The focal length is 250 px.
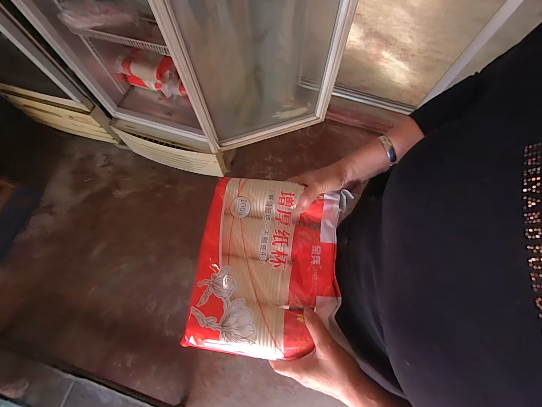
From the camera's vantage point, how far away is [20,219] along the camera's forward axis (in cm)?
122.2

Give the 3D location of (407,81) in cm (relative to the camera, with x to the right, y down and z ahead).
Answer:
(85.1, -76.0, 158.7)

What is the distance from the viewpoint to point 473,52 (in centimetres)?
96.8

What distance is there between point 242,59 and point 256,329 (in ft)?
3.95

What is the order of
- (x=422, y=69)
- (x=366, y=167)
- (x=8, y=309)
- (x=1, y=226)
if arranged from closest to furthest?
1. (x=366, y=167)
2. (x=1, y=226)
3. (x=8, y=309)
4. (x=422, y=69)

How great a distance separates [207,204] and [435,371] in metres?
1.34

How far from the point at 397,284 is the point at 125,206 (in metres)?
1.43

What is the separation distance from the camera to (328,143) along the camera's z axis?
147.6 centimetres

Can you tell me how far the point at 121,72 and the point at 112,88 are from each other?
85 mm

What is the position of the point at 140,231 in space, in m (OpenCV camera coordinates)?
(-0.681, 0.143, 1.322)

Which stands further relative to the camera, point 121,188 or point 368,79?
point 368,79

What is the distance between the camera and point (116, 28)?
809mm

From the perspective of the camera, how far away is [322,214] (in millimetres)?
413

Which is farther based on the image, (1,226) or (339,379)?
(1,226)

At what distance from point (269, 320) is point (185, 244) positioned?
1068 millimetres

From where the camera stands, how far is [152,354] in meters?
1.16

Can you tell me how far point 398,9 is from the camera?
1.71 m

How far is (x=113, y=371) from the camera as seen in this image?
106.7 centimetres

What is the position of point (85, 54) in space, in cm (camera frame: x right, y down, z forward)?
(-71.3, -57.2, 97.5)

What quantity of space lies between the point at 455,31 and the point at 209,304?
6.774ft

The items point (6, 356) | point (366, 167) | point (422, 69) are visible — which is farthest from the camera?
point (422, 69)

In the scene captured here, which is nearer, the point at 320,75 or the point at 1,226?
the point at 1,226

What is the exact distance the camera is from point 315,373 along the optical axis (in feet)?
1.04
